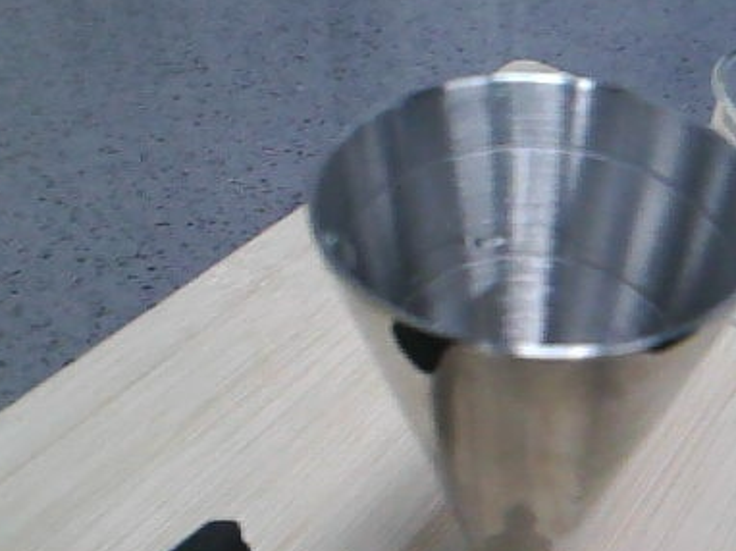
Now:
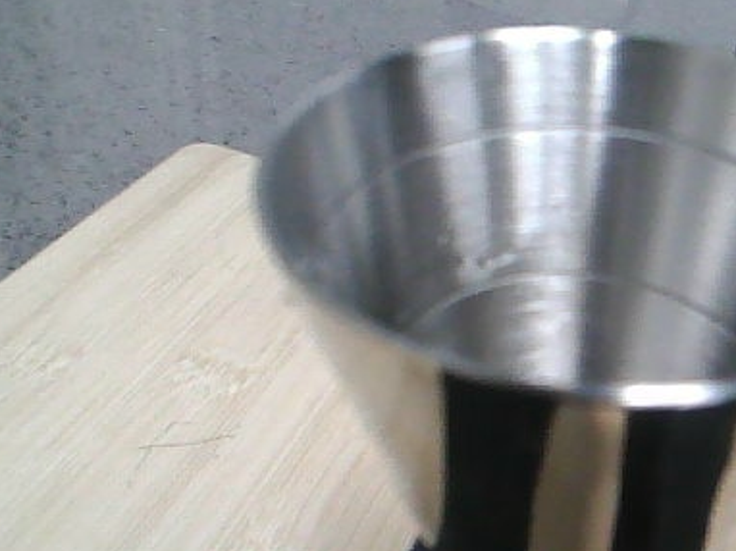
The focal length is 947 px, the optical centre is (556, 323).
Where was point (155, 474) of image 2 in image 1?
hidden
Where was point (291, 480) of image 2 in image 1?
hidden
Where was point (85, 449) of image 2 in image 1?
hidden
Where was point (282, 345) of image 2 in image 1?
hidden
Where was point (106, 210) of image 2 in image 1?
hidden
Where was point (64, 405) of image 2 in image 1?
hidden
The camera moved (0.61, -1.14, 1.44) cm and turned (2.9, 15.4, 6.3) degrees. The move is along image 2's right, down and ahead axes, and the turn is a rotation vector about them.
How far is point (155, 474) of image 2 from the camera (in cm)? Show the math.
Same point in image 1: hidden, so can't triangulate
Depth ≈ 20.9 cm
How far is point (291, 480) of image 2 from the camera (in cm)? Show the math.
Same point in image 1: hidden, so can't triangulate
Depth ≈ 21.4 cm
